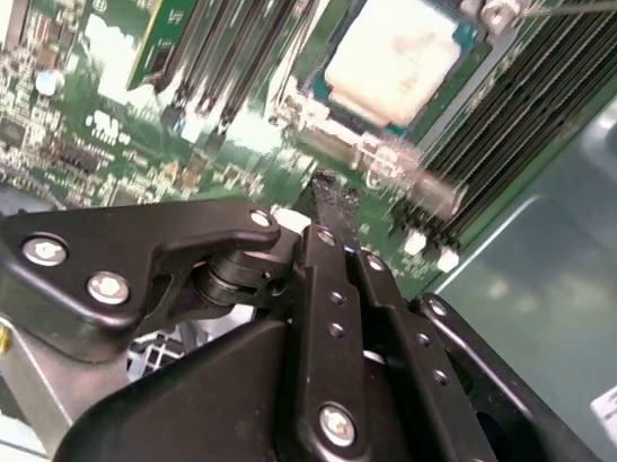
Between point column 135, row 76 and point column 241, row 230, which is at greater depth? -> point column 135, row 76
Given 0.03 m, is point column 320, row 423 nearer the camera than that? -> No
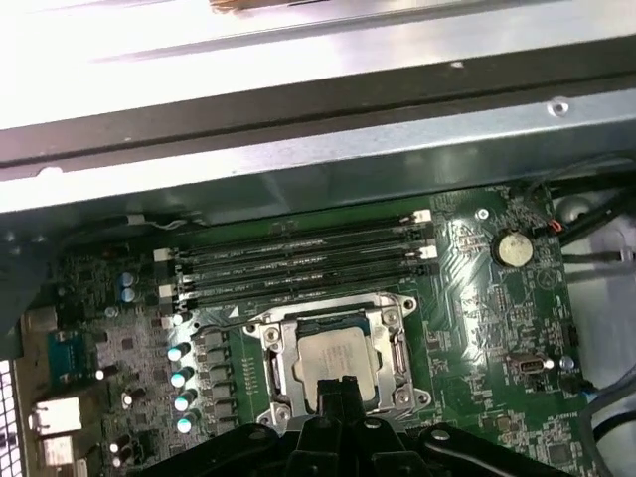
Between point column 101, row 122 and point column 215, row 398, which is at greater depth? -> point column 215, row 398
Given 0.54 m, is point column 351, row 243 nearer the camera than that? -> Yes
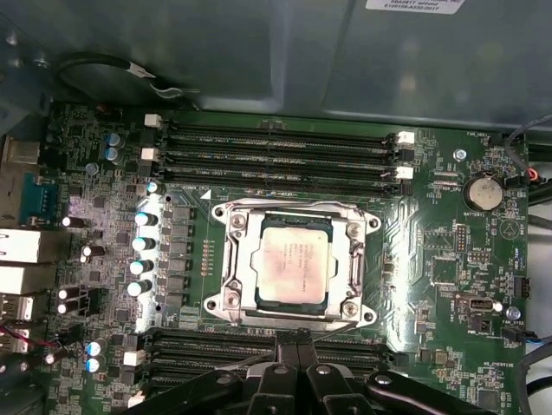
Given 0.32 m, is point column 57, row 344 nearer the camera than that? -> Yes
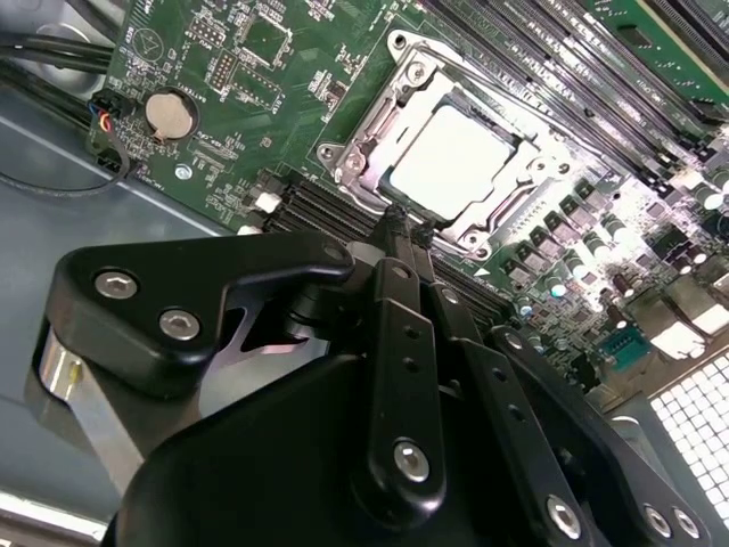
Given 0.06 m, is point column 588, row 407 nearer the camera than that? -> No
